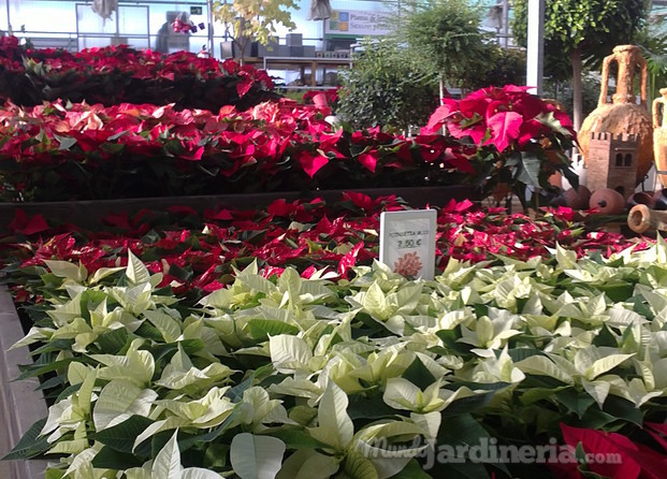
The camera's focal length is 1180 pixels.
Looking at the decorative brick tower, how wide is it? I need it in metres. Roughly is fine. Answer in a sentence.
It's about 0.2 m across.

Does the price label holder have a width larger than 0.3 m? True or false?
False.

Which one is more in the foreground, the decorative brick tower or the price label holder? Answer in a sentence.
The price label holder is nearer.

